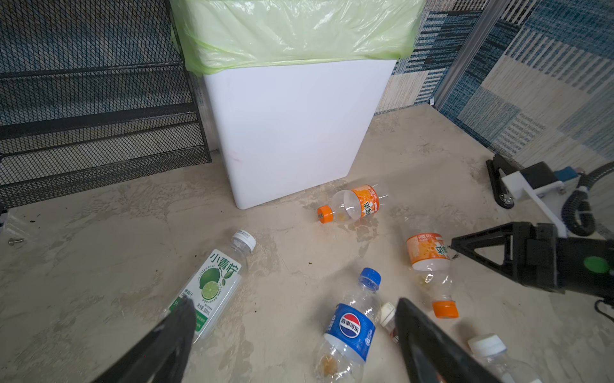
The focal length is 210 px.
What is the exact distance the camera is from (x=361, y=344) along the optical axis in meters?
0.266

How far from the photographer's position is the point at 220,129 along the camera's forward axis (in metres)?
0.280

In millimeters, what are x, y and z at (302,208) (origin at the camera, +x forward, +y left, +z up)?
(444, -14, -45)

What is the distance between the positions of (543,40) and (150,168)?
3.145 ft

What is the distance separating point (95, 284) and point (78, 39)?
0.345m

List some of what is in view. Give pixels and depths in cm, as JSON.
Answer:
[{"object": "lime-label bottle", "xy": [212, 281], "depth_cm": 31.0}]

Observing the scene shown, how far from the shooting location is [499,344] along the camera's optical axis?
0.293 m

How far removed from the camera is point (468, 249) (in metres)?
0.304

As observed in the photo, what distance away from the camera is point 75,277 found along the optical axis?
33.4 cm

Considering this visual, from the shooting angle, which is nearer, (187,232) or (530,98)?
(187,232)

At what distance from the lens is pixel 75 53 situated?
0.322 meters

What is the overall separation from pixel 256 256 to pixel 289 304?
0.093 metres

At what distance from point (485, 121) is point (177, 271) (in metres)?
0.908

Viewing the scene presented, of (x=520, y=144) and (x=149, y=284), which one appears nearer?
(x=149, y=284)

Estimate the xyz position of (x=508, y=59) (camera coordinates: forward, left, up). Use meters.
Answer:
(0.582, -0.583, 0.320)

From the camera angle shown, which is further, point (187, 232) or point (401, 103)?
point (401, 103)

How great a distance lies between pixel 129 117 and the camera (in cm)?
40.3

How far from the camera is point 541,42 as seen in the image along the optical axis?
52.2cm
